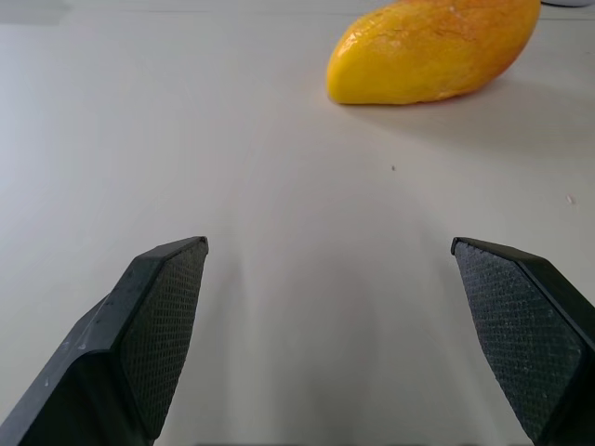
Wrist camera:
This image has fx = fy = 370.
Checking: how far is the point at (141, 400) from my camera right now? It's 2.5 inches away.
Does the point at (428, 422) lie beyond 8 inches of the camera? No
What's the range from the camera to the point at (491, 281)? Roughly 3.3 inches from the viewpoint.
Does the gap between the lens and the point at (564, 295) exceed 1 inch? Yes
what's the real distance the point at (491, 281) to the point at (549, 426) Straight line: 1.2 inches.
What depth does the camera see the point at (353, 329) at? Depth: 4.5 inches.
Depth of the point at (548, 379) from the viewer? Close to 2.5 inches.
